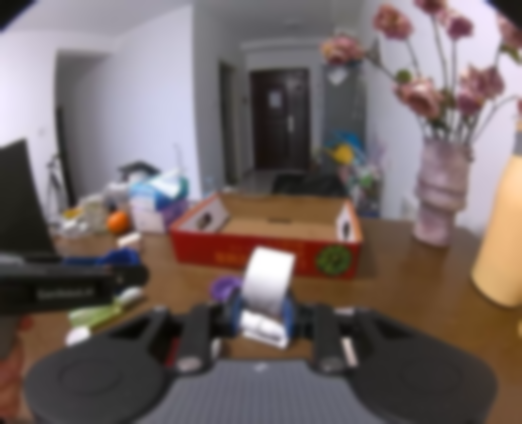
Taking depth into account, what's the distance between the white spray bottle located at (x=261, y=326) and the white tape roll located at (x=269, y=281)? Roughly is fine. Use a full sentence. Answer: Measured point to point, the white spray bottle located at (x=261, y=326) and the white tape roll located at (x=269, y=281) are 17 cm apart.
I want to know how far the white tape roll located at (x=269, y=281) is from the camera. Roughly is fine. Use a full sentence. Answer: Along the camera's viewing axis, the white tape roll located at (x=269, y=281) is 13 cm out.
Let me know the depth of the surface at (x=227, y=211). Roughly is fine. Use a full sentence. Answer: From the viewpoint of this photo, the surface at (x=227, y=211) is 63 cm away.
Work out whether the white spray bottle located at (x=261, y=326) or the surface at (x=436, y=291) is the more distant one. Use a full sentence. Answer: Of the white spray bottle located at (x=261, y=326) and the surface at (x=436, y=291), the one farther from the camera is the surface at (x=436, y=291).
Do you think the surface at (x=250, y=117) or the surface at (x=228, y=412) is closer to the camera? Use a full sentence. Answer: Out of the surface at (x=250, y=117) and the surface at (x=228, y=412), closest to the camera is the surface at (x=228, y=412).
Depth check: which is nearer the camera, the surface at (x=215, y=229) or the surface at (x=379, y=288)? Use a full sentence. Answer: Comparing how far the surface at (x=215, y=229) and the surface at (x=379, y=288) are from the camera, the nearer is the surface at (x=379, y=288).
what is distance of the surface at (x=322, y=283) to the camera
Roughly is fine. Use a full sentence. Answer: The estimated depth of the surface at (x=322, y=283) from the camera is 38 cm.
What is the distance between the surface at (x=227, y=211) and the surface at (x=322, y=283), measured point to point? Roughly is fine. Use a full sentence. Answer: From the surface at (x=227, y=211) to the surface at (x=322, y=283) it is 35 cm.
